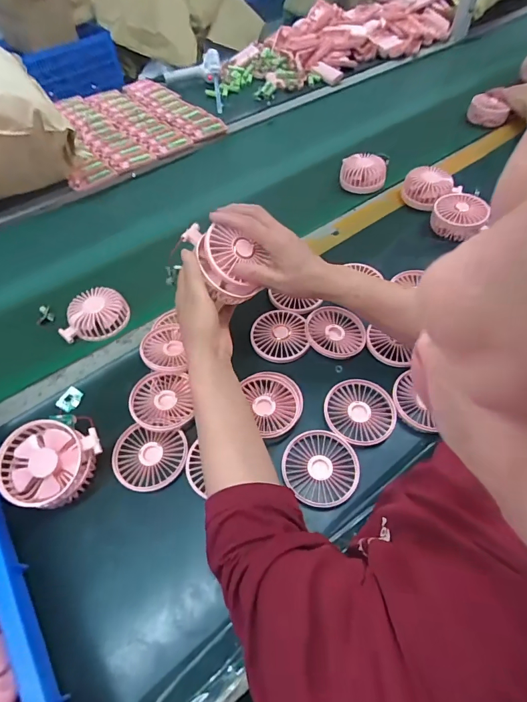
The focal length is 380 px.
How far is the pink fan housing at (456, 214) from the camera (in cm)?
67.2
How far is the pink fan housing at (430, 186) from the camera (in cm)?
72.0
